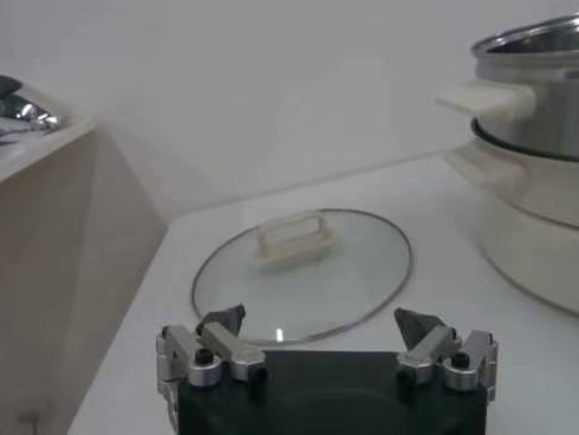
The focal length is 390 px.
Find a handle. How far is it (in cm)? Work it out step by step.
Position in the image: (485, 98)
Edge pixels: (440, 95), (535, 104)
Apparent size = √((535 - 440)² + (104 - 95)²) = 95 px
True size ≈ 7.9 cm
Depth = focal length · true size / apparent size = 390 · 7.9 / 95 = 32.4 cm
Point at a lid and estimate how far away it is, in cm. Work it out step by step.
Position in the image: (313, 267)
Edge pixels: (194, 305), (410, 249)
Apparent size = √((410 - 194)² + (305 - 249)²) = 223 px
True size ≈ 27.0 cm
Depth = focal length · true size / apparent size = 390 · 27.0 / 223 = 47.2 cm
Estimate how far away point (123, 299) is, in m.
0.815
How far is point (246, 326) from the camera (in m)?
0.411
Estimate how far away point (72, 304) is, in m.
0.808
